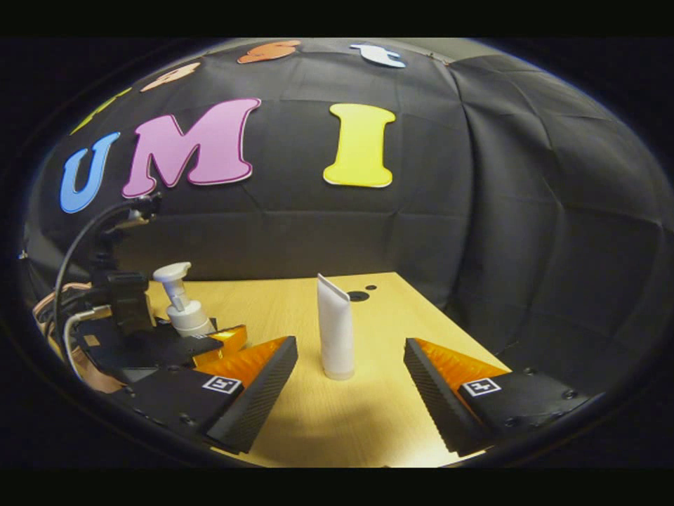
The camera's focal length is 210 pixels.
Tell me how far into the scene the tube located at (334, 330) sits, measured from the camera.
approx. 7.3 in
Tell me the distance from the viewpoint to the pale wood-grain desk located at (390, 302).
approx. 16.3 in
Estimate the real-world distance between the spot at (293, 406) and the spot at (255, 178).
approx. 19.2 in
Would you say the spot at (366, 329) is behind the spot at (293, 406), depth-wise, from the camera's view? Write 1 for yes and 0 for no.
1
